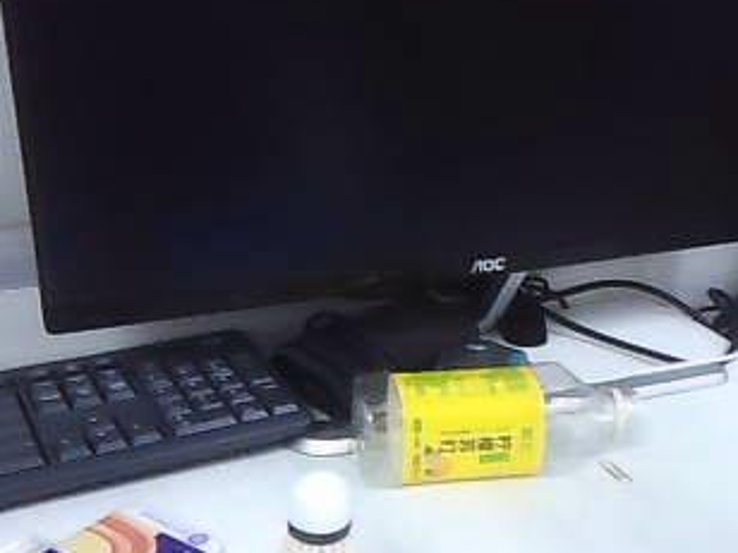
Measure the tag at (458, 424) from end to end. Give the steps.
Actual size ≈ 8.1 cm
Endpoints: (404, 428), (545, 418)
Size in the image = √((545 − 404)² + (428 − 418)²) = 141 px
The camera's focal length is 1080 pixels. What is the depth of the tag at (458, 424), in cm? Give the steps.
Distance from the camera = focal length × actual size / size in the image = 1080 × 8.1 / 141 = 62.0 cm
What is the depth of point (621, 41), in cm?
67.9
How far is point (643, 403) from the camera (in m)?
0.737
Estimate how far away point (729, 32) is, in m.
0.711
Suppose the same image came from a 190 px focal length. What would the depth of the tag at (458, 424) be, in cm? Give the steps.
Distance from the camera = focal length × actual size / size in the image = 190 × 8.1 / 141 = 10.9 cm
